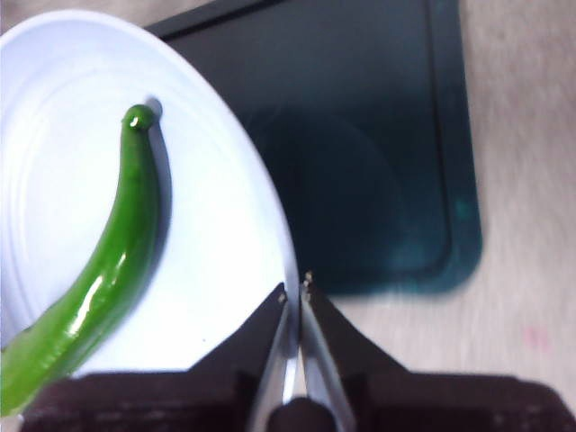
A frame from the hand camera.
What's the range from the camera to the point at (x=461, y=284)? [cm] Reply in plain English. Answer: The depth of the point at (x=461, y=284) is 18.1 centimetres.
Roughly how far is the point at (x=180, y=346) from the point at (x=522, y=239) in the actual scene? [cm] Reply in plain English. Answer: distance from the point at (x=180, y=346) to the point at (x=522, y=239) is roughly 15.0 centimetres
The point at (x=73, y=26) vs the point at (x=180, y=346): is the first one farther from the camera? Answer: no
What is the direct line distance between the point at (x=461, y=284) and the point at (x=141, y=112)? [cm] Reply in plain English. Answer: The Euclidean distance from the point at (x=461, y=284) to the point at (x=141, y=112) measures 15.1 centimetres.
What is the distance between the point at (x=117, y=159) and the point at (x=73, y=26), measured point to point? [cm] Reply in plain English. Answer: The estimated distance from the point at (x=73, y=26) to the point at (x=117, y=159) is 5.1 centimetres.
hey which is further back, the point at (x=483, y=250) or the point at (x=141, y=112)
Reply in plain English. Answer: Of the point at (x=483, y=250) and the point at (x=141, y=112), the one with the larger depth is the point at (x=483, y=250).
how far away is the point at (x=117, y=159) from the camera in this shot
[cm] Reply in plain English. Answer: The point at (x=117, y=159) sits 16.9 centimetres from the camera.
